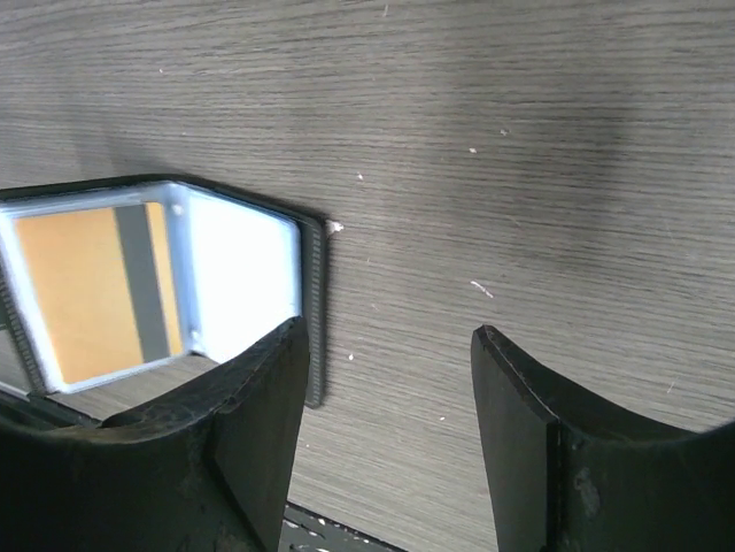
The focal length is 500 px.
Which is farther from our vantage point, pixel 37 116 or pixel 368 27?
pixel 37 116

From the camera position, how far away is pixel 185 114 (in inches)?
8.49

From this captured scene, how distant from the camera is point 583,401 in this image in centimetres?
8.5

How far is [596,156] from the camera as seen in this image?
0.473ft

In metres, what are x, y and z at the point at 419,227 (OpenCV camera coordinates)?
(0.020, -0.018, 0.184)

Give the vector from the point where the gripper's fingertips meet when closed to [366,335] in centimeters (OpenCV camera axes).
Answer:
(-0.7, 0.9, 7.1)

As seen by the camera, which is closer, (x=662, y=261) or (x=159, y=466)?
(x=159, y=466)

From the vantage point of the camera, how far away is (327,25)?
16.8 centimetres

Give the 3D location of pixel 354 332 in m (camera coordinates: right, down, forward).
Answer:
(-0.006, 0.025, 0.224)

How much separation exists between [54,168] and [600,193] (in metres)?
0.276

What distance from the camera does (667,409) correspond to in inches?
6.57

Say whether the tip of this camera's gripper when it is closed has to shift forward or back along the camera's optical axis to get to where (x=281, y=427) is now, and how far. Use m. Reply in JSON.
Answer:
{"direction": "back", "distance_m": 0.034}

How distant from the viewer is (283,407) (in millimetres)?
117

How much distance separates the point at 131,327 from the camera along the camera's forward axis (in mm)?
241

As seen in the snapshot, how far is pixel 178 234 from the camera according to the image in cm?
23.7

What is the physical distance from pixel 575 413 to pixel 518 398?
13mm

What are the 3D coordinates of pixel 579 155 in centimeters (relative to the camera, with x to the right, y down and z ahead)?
(6.4, -3.6, 14.6)

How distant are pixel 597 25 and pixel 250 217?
5.85 inches

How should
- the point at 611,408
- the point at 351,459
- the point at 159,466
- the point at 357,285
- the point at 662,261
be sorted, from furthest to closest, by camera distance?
the point at 351,459 → the point at 357,285 → the point at 662,261 → the point at 611,408 → the point at 159,466

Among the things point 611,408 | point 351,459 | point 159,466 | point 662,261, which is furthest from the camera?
point 351,459

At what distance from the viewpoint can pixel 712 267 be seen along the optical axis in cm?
14.1

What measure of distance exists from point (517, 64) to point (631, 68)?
0.103ft

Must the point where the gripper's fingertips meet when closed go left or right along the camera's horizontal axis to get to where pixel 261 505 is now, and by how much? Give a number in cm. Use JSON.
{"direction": "left", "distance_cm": 2.7}

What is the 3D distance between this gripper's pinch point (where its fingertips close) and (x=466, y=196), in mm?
57

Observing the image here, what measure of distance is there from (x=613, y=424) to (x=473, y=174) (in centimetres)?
10.9

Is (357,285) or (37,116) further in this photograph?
(37,116)
